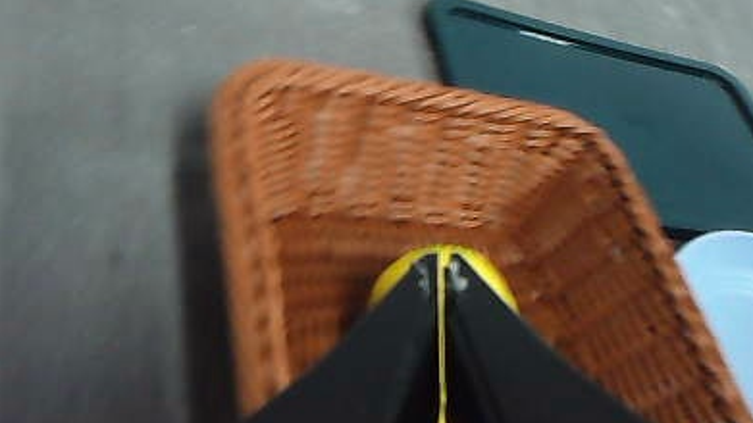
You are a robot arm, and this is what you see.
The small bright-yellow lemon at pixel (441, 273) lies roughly 6 mm from the fingertips.
